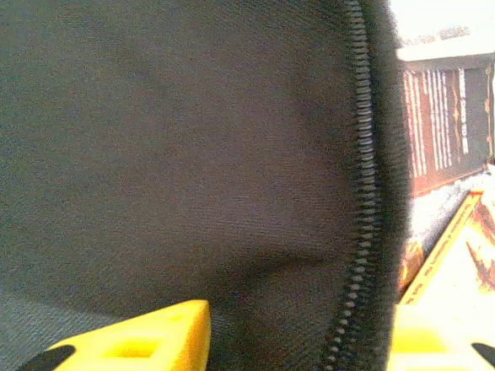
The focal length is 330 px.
Q1. How far left or right should I steer the arm to line up with the brown magazine cover @ (478,278)? Answer in a sentence.
A1. To line the gripper up with the brown magazine cover @ (478,278), it needs to move 0.220 m right.

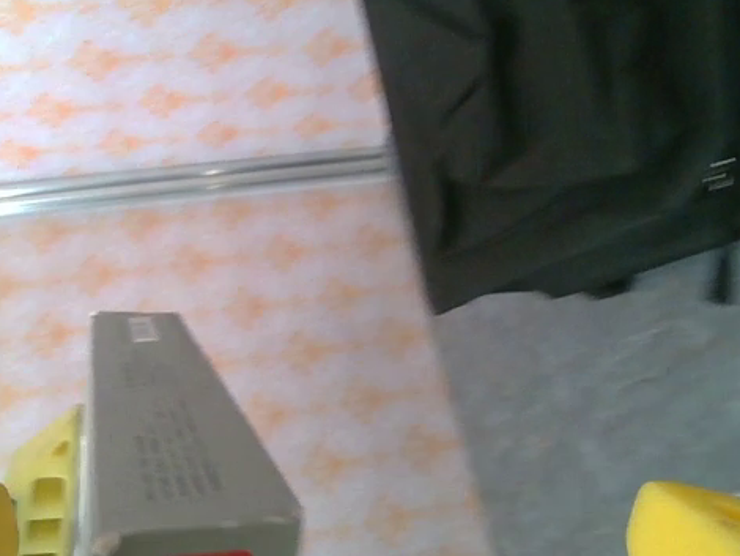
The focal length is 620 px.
Q2. How far left or right should I steer the arm to line up with the bag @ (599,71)? Answer in a sentence.
A2. To line the gripper up with the bag, it needs to move 0.118 m right.

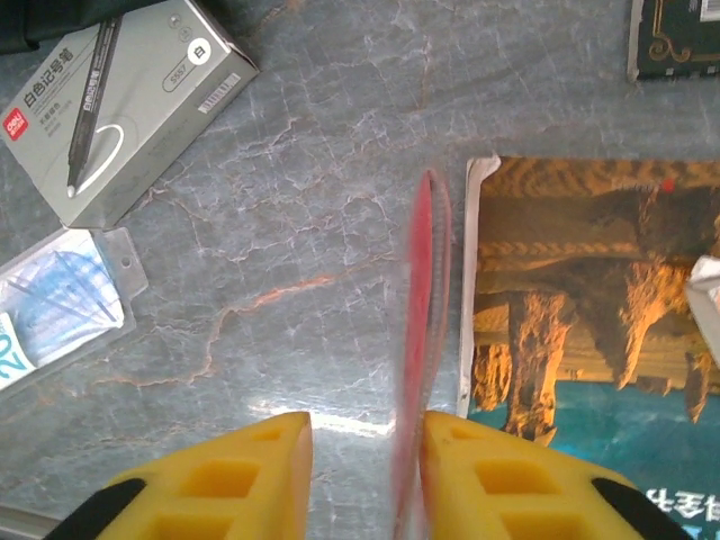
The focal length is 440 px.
Q3. How far left or right should I steer the arm to line up with the boxed pen @ (131,87)? Answer in a sentence.
A3. To line the gripper up with the boxed pen @ (131,87), it needs to move 0.133 m left.

